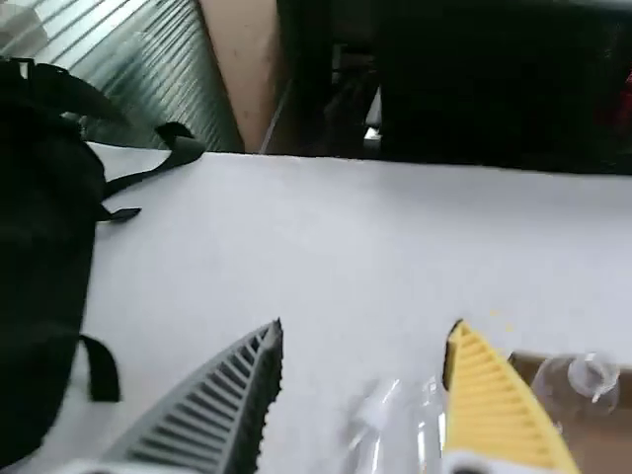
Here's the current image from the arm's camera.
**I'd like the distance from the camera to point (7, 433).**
Looks like 311mm.

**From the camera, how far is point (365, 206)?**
Maybe 459mm.

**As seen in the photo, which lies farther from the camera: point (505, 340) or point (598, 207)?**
The more distant is point (598, 207).

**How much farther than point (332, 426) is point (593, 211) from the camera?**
Looks like 112mm.

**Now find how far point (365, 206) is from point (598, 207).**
Somewhere around 227mm.

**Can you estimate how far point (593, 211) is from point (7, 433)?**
About 528mm apart.

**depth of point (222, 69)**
Estimated at 1042mm.

